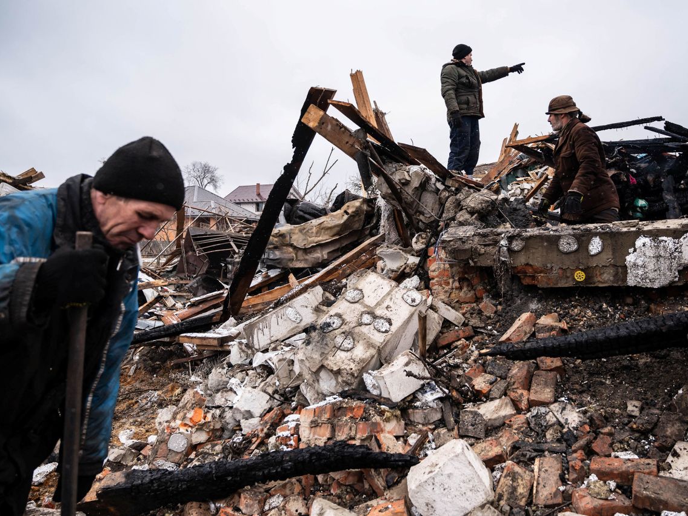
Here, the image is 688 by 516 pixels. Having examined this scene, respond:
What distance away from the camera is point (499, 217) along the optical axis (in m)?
4.85

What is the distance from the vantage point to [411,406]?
2.90 m

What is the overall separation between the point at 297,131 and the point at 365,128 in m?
0.88

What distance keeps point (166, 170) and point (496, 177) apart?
810 centimetres

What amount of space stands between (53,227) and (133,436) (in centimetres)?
328

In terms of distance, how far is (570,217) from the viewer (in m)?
3.85

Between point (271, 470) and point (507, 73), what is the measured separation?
637cm

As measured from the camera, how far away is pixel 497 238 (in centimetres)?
358

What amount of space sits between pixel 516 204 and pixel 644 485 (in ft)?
12.7

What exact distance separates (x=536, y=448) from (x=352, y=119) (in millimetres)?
3610

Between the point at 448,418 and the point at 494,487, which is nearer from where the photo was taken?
the point at 494,487

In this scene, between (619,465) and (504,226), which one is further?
(504,226)

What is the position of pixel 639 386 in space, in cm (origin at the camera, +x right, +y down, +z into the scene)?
(193, 84, 259)

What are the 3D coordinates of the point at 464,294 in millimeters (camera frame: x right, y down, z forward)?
(1201, 368, 4030)

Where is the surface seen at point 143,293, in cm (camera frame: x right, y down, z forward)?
(-346, 62, 718)

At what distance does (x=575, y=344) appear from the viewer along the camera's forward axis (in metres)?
2.70

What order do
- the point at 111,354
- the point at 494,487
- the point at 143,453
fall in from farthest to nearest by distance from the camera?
the point at 143,453
the point at 494,487
the point at 111,354

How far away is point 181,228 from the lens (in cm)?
890

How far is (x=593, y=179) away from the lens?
3.80 meters

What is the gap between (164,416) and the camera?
4.15m

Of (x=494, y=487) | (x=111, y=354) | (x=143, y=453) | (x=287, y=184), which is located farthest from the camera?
(x=287, y=184)

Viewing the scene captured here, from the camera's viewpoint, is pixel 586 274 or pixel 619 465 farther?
pixel 586 274

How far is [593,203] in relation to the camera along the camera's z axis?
3.87 m
